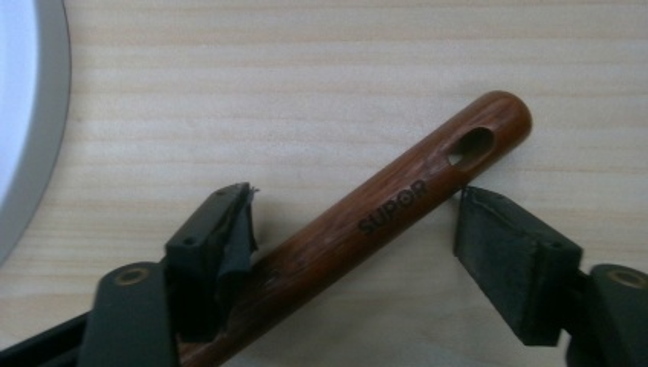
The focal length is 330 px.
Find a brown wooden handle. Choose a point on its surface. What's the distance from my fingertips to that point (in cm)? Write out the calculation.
Where the fingertips would meet: pixel (349, 202), depth ≈ 11.2 cm
Brown wooden handle: pixel (399, 194), depth ≈ 8.8 cm
Ahead = object depth − fingertip depth = 8.8 − 11.2 = -2.4 cm
Right of the fingertips ≈ 1.1 cm
Down from the fingertips ≈ -0.3 cm
Total distance = √(ahead² + right² + down²) = √((-2.4)² + 1.1² + (-0.3)²) = 2.7 cm
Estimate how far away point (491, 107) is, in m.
0.087
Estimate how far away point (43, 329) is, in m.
0.113
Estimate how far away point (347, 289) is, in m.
0.115
